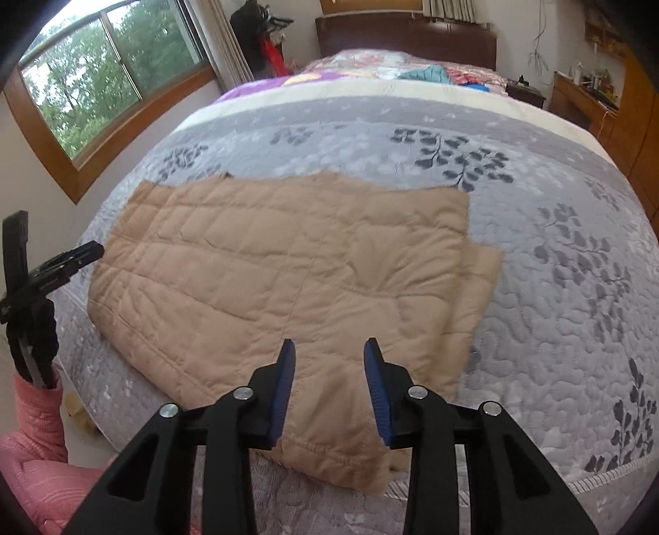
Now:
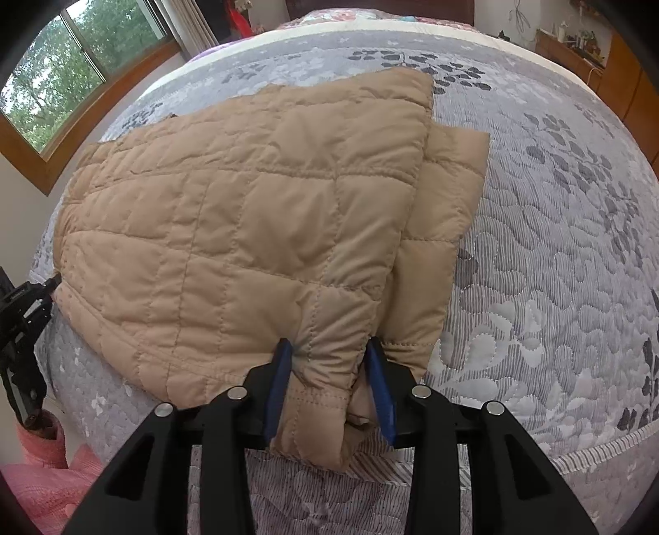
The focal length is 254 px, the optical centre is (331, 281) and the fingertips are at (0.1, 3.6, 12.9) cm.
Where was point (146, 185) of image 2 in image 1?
[232, 267]
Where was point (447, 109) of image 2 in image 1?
[475, 210]
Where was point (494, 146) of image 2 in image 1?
[508, 250]
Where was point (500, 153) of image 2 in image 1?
[512, 257]
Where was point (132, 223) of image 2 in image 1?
[220, 299]
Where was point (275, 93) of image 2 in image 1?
[340, 194]
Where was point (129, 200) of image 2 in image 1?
[214, 275]
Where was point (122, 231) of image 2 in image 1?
[208, 302]
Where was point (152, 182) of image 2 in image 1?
[238, 267]
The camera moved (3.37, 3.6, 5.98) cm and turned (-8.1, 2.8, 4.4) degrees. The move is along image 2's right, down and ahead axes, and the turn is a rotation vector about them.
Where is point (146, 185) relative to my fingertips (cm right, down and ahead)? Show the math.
Same point in image 1: (232, 267)
Lens distortion: too large to triangulate
Estimated depth ≈ 14.3 cm
Right of the camera ≈ -13.8 cm
Down from the camera ≈ -7.2 cm
Offset = (right, down, depth) - fingertips = (-13.8, -7.2, 14.3) - (0.1, 3.6, 12.9) = (-13.9, -10.8, 1.4) cm
Is that point where the fingertips would close? no
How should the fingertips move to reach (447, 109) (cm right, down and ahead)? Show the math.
Same point in image 1: (475, 210)
Lens distortion: too large to triangulate
Estimated depth ≈ 17.8 cm
Right of the camera ≈ 10.8 cm
Down from the camera ≈ -16.1 cm
Offset = (right, down, depth) - fingertips = (10.8, -16.1, 17.8) - (0.1, 3.6, 12.9) = (10.7, -19.7, 4.9) cm
Is that point where the fingertips would close? no
